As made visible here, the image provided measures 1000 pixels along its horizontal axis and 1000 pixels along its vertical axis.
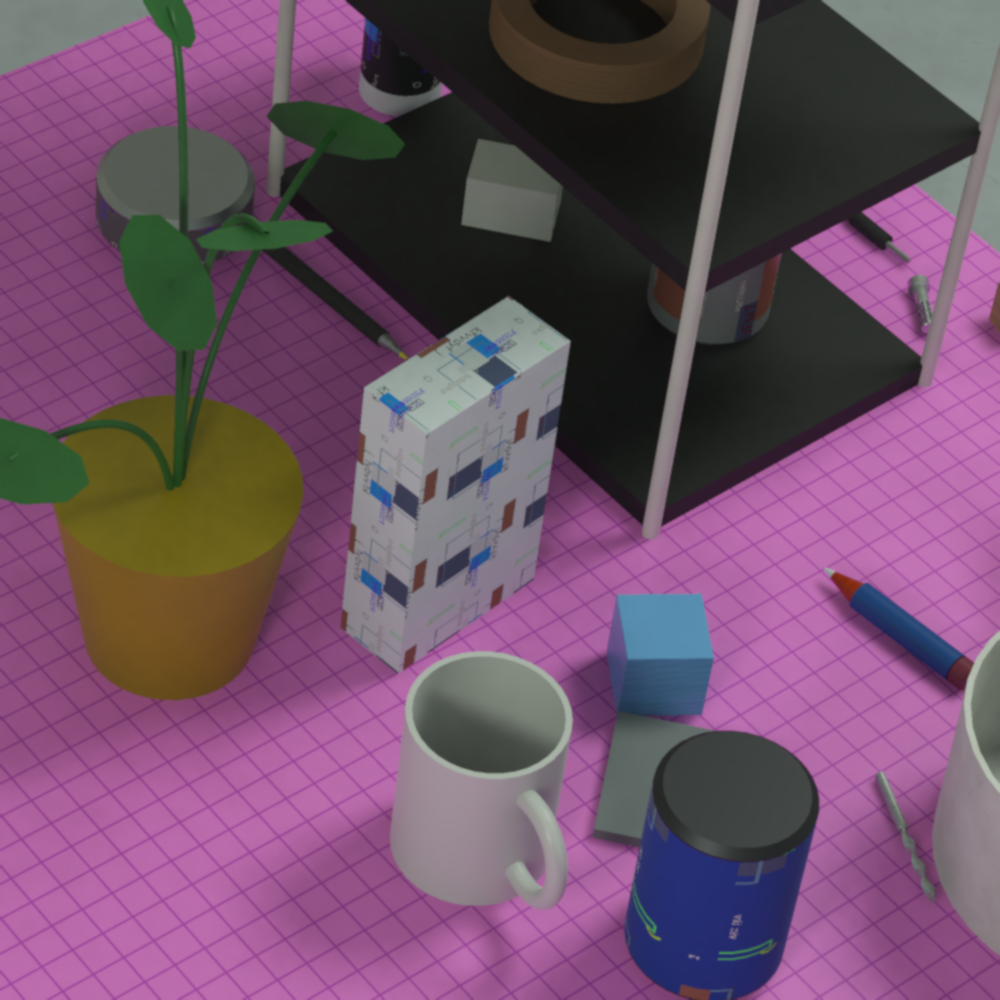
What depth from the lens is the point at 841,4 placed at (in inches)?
126.84

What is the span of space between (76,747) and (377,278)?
0.36 m

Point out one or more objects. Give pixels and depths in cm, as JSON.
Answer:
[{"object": "can", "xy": [720, 864], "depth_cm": 158.1}, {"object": "cube", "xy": [659, 654], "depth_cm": 174.4}]

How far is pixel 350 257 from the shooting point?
1.98 metres

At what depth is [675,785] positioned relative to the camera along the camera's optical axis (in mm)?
1599

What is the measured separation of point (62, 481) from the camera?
5.204 ft

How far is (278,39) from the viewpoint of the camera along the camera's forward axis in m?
1.93

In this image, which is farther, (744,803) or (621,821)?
(621,821)

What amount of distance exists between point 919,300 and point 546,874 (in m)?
0.50

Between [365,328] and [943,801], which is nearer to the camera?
[943,801]

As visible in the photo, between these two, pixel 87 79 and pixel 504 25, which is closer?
pixel 504 25

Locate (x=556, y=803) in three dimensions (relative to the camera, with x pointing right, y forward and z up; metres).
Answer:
(0.026, 1.665, -0.138)

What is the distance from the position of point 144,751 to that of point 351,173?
420 mm

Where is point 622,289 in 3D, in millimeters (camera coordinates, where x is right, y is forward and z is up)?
(66, 1964, 113)

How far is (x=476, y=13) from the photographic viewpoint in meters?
1.86

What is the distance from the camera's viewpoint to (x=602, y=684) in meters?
1.78

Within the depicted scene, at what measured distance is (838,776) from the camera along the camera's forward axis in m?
1.76

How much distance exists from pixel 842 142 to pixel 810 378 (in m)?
0.16
